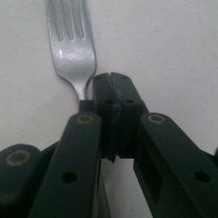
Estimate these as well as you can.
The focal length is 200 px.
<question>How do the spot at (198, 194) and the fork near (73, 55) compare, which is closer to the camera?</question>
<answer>spot at (198, 194)</answer>
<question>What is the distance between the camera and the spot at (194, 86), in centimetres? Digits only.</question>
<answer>12.3</answer>
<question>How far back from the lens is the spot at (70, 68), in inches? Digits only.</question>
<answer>4.3</answer>
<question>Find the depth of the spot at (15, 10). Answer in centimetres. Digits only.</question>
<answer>10.6</answer>
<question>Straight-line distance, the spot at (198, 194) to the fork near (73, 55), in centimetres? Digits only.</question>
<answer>8.9</answer>
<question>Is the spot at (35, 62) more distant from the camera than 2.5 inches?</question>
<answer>Yes.</answer>
